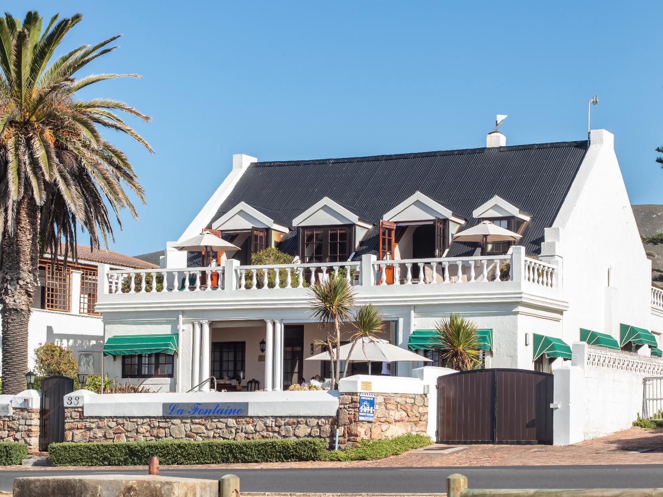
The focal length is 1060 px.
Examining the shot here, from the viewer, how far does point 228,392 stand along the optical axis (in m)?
27.8

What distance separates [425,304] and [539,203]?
6.38 m

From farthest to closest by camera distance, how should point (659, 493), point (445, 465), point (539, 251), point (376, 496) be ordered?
point (539, 251)
point (445, 465)
point (376, 496)
point (659, 493)

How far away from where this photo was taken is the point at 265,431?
2694 cm

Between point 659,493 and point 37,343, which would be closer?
point 659,493

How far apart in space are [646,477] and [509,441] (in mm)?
9316

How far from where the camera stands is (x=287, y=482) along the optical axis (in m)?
20.1

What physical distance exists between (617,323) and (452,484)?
27.4m

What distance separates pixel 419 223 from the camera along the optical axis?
35594 mm

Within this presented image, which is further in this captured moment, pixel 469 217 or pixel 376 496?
pixel 469 217

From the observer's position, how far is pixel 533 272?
3238 cm

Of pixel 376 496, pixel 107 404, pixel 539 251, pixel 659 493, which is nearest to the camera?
pixel 659 493

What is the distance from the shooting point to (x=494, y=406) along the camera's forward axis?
2759 centimetres

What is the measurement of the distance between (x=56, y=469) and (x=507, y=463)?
11.1 meters

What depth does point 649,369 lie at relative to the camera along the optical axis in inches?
1244

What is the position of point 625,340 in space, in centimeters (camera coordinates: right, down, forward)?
(1052, 331, 3803)

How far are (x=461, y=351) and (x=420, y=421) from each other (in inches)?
136

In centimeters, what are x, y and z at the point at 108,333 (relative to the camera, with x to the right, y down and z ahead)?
(-772, 294, 3675)

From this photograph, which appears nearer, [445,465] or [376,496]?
[376,496]

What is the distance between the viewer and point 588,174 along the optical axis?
36500mm

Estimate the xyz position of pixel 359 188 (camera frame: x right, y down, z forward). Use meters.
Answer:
(1.07, -2.30, 40.50)

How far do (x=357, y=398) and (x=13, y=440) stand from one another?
10.8 metres

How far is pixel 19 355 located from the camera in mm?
31922
